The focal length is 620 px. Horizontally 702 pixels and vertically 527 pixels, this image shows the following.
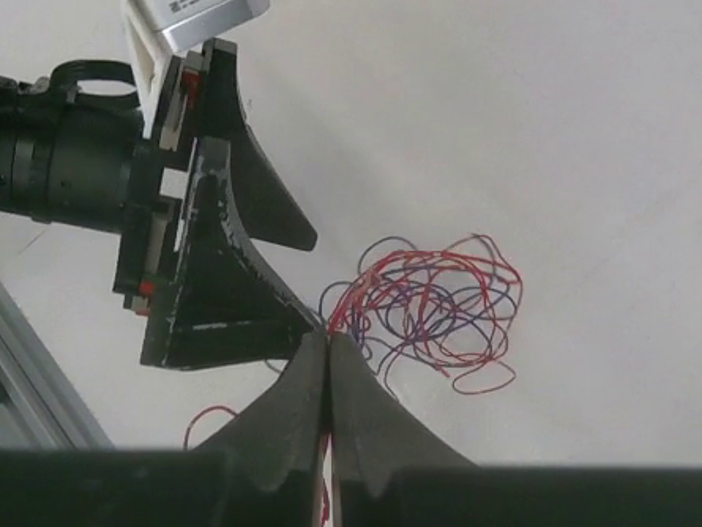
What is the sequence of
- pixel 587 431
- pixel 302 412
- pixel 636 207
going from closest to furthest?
pixel 302 412
pixel 587 431
pixel 636 207

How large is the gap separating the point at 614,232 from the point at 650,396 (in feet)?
0.40

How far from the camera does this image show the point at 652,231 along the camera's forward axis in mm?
464

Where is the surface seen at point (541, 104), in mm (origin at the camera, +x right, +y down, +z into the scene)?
(153, -127, 501)

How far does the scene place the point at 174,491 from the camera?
0.03m

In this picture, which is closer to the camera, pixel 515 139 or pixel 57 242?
pixel 515 139

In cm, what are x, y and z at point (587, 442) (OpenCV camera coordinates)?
(16.6, 12.6, 43.3)

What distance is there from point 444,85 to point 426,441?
0.47m

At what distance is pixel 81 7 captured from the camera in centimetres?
59.8

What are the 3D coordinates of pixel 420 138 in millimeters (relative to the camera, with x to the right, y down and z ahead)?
(56, -102, 509)

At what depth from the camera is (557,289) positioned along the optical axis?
46.3cm

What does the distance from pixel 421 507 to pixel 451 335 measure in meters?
0.44

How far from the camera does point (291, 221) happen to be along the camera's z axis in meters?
0.35

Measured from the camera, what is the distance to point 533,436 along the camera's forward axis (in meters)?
0.44

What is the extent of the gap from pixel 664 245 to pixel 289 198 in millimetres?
291

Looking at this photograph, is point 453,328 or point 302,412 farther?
point 453,328

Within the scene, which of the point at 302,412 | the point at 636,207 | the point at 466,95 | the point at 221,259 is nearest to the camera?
the point at 302,412

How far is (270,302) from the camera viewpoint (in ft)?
0.84

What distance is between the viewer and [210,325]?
255 millimetres

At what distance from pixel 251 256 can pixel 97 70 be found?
0.331 ft

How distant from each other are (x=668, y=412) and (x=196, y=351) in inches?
13.43

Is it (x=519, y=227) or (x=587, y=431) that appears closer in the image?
(x=587, y=431)

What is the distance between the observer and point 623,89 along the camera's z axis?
19.49 inches
